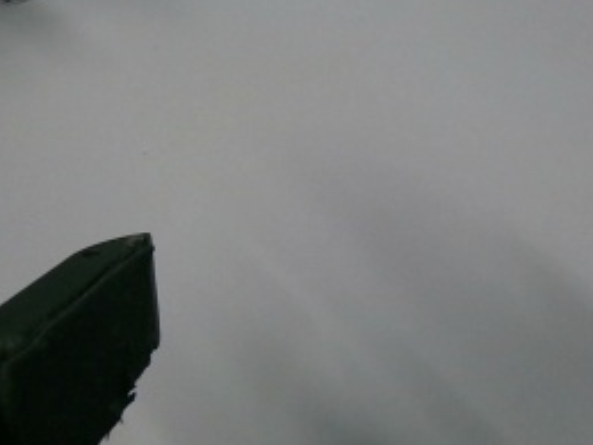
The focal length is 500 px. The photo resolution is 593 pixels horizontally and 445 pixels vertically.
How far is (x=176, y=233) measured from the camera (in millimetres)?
181

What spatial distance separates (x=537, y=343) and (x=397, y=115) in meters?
0.105

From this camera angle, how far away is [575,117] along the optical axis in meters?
0.185

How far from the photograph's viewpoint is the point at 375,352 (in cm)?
14.5

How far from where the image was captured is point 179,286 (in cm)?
16.9

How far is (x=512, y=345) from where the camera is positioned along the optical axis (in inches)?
5.47

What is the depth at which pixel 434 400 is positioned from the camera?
0.134 metres

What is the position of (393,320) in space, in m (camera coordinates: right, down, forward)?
(0.030, 0.030, 0.149)

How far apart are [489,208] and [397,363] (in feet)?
0.212

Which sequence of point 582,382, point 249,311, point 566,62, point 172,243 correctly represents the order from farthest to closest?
1. point 566,62
2. point 172,243
3. point 249,311
4. point 582,382

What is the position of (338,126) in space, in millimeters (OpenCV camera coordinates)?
(18, -39, 201)

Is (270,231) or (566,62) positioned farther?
(566,62)

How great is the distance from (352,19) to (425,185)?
11.2 cm

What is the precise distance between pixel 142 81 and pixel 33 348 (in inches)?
7.81

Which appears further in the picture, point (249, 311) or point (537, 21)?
point (537, 21)

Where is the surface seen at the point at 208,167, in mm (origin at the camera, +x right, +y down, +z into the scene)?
(-34, -21, 198)

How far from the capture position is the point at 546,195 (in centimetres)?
16.7

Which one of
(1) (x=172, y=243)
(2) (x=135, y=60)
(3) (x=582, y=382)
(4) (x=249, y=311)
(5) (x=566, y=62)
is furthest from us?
(2) (x=135, y=60)

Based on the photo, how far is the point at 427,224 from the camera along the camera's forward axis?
167 mm

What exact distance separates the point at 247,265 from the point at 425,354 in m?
0.065

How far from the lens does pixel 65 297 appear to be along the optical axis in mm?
69

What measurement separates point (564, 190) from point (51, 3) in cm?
28.6

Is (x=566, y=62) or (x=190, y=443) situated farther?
(x=566, y=62)
